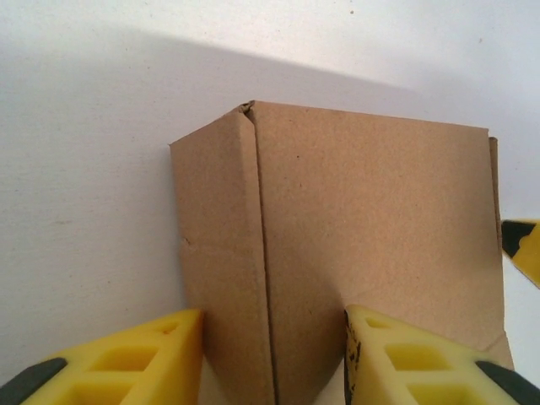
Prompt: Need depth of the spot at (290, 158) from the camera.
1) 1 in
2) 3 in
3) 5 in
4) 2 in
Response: 2

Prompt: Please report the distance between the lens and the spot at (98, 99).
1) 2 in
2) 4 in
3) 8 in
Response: 2

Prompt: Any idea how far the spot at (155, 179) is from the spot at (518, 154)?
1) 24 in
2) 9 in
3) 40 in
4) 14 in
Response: 4

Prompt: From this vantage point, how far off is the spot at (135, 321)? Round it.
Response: 4 in

